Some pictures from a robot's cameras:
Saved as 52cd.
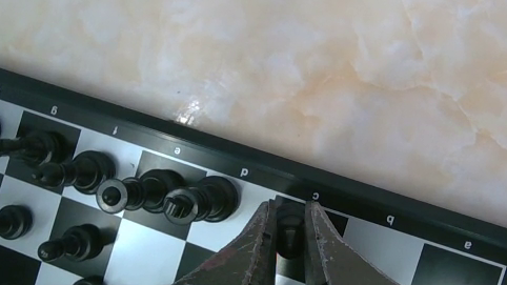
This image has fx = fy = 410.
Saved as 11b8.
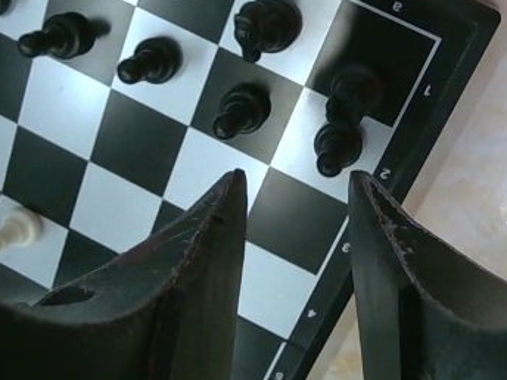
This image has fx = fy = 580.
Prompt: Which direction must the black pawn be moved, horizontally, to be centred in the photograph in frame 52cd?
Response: right

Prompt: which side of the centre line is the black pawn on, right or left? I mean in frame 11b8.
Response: right

